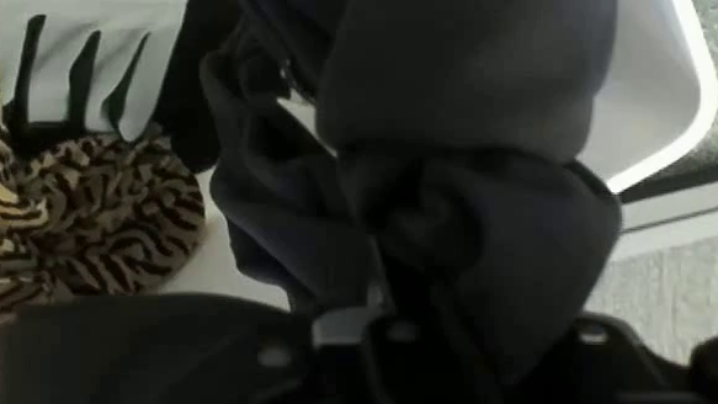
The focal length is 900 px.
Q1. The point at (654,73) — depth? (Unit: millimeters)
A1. 393 millimeters

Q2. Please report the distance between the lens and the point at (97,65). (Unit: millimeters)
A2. 424 millimeters

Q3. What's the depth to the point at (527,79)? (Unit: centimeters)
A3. 14.8 centimeters

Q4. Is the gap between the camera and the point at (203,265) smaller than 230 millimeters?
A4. no

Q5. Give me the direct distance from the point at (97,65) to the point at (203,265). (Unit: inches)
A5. 5.0 inches

